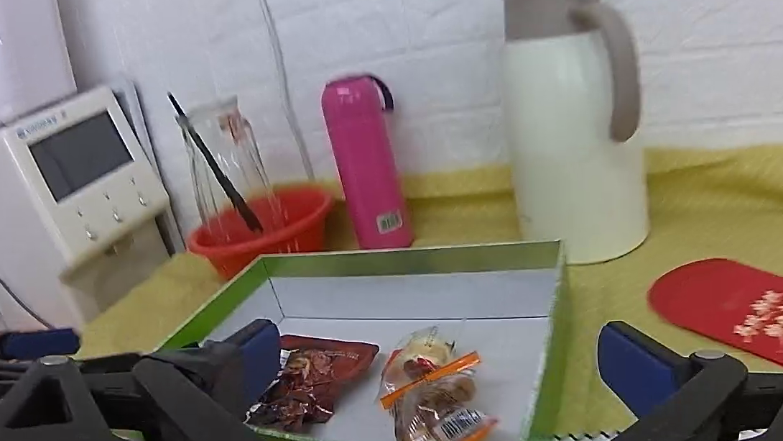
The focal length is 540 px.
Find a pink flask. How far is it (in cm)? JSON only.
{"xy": [353, 102], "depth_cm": 55.5}
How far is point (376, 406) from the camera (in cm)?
35.5
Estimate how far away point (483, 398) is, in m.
0.347
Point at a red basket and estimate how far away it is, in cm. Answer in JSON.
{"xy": [305, 235], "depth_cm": 58.7}
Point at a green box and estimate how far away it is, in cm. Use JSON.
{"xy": [501, 297], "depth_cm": 42.1}
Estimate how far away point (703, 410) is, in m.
0.070
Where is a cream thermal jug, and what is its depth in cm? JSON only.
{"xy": [569, 50], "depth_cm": 43.7}
